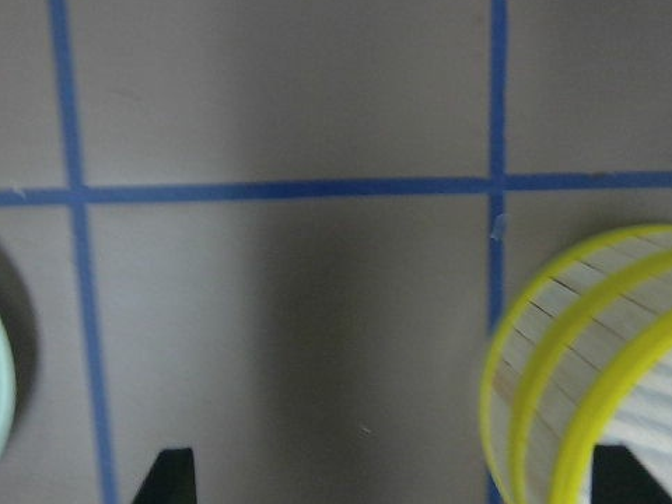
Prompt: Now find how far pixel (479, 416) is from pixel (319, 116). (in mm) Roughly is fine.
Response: Roughly 209 millimeters.

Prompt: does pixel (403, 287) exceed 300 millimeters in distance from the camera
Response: Yes.

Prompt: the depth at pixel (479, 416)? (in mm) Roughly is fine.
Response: Roughly 407 millimeters.

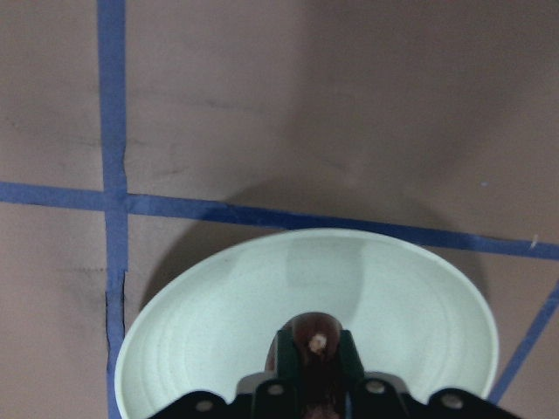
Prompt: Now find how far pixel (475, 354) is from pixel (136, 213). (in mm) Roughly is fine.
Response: Roughly 190 millimeters.

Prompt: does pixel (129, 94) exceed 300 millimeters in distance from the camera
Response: No.

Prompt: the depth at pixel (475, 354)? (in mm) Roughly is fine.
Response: Roughly 217 millimeters.

